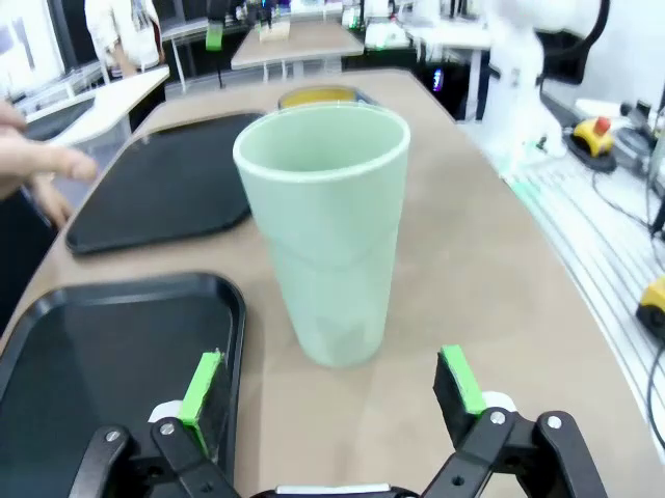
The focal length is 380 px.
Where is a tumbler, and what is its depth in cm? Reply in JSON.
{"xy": [327, 229], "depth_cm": 16.6}
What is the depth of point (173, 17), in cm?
356.6
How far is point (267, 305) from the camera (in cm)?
30.5
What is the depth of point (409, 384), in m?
0.24
